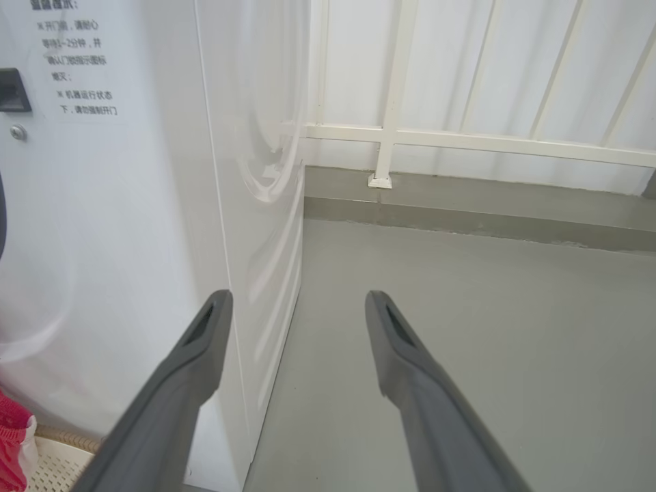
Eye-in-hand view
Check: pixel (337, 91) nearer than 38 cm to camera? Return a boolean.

False

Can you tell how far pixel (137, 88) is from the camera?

Maybe 13.1 cm.

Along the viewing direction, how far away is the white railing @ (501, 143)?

Somewhere near 92.2 cm.

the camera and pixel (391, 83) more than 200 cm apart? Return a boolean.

False

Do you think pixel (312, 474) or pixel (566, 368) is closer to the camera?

pixel (312, 474)

